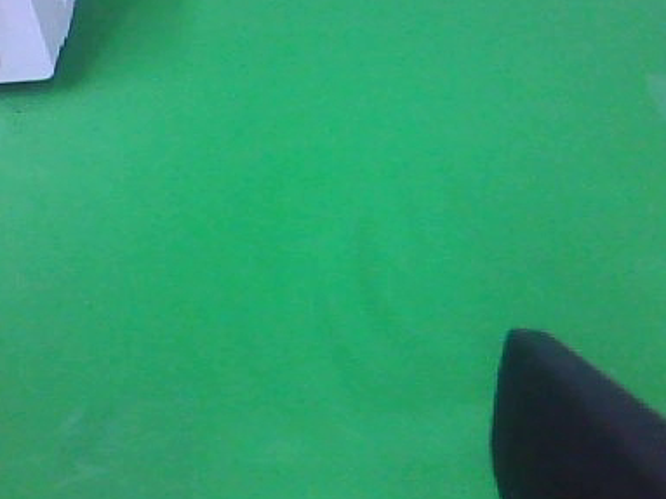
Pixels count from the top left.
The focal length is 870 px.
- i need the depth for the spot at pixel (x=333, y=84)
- About 52.8 cm.
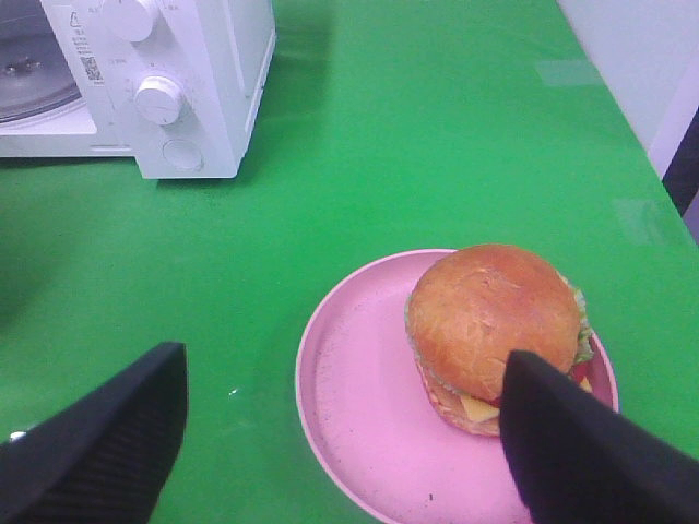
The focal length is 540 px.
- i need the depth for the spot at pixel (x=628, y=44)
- About 59.7 cm.
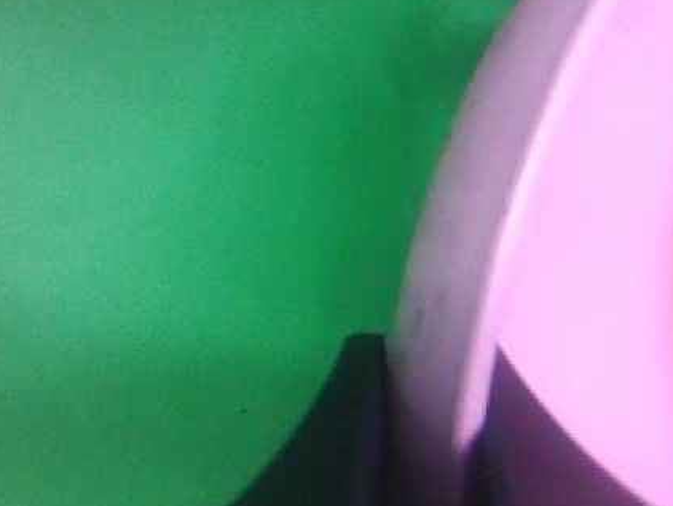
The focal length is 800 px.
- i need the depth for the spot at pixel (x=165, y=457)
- About 23.8 cm.
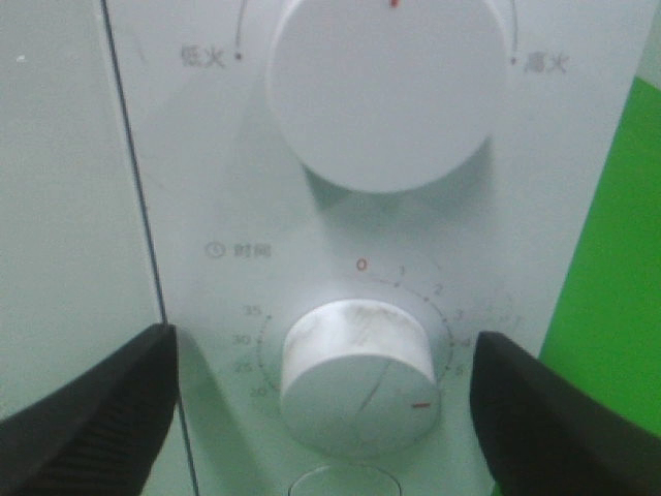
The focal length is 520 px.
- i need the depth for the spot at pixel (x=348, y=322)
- About 11.6 cm.
